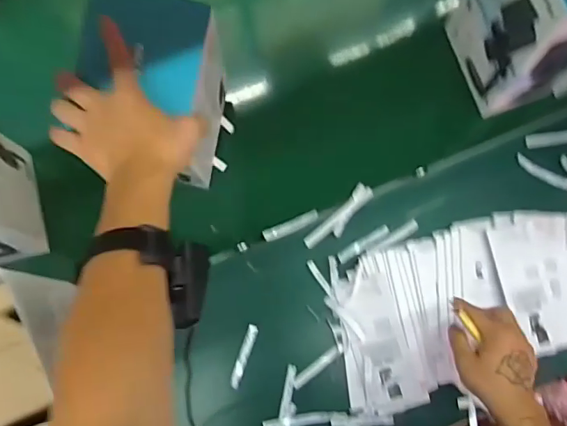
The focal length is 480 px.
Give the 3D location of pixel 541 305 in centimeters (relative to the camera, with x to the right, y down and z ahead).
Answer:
(35.7, 12.9, 62.6)

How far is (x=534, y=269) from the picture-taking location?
25.06 inches

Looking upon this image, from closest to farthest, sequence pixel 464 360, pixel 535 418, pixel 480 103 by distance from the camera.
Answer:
pixel 535 418, pixel 464 360, pixel 480 103

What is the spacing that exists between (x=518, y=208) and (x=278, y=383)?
430mm

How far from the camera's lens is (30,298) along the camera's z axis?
17.99 inches

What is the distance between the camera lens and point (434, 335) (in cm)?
61.0

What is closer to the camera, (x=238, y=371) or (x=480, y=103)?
(x=238, y=371)

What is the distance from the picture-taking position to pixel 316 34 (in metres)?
1.904

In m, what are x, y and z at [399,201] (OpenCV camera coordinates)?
(0.171, -0.012, 0.702)

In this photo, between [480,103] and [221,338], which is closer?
[221,338]

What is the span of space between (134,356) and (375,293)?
0.406 metres

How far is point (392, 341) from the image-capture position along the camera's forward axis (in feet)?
2.038

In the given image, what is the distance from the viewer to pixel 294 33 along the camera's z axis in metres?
1.874

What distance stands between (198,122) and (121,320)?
22.1cm

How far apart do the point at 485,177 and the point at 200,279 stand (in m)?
0.488

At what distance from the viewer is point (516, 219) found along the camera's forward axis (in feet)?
2.171

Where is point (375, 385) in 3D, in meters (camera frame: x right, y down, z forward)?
(0.127, 0.239, 0.621)

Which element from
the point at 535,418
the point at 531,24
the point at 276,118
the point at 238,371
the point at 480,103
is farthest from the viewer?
the point at 276,118

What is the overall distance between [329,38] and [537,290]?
150.8 centimetres

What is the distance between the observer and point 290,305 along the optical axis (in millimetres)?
667

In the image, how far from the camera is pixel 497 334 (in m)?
0.501

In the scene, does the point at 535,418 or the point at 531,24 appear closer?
the point at 535,418

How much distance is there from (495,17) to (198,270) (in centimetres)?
50.2
